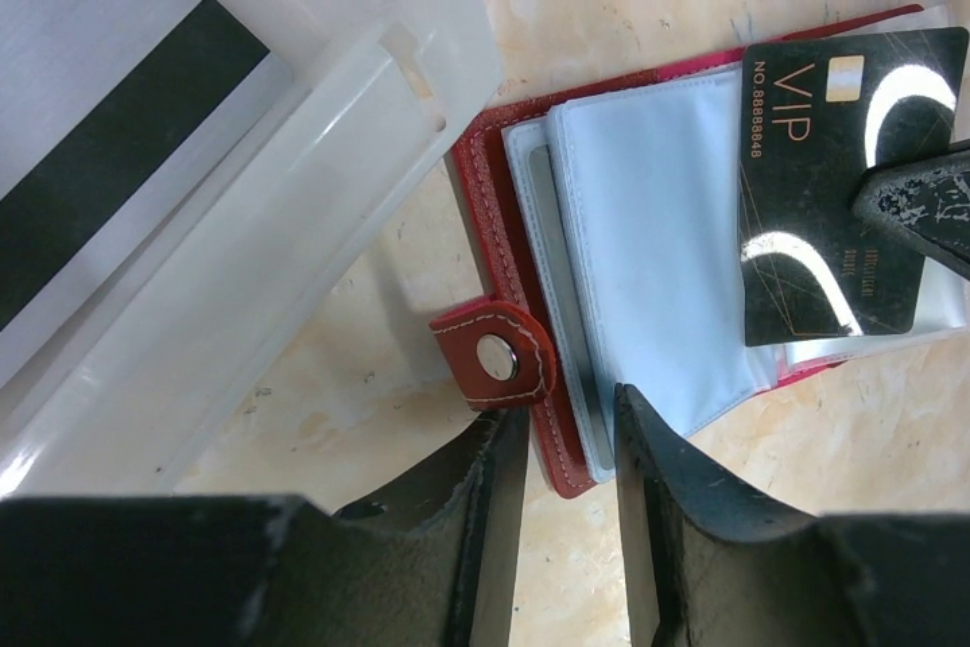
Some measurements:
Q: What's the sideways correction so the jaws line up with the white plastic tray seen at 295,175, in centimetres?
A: left by 3.8
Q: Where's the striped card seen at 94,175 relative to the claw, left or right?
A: left
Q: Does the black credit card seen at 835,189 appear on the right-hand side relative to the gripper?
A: Yes
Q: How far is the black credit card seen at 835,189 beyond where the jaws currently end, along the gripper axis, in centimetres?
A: 5.3
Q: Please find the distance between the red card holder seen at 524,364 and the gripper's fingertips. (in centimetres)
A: 2.6
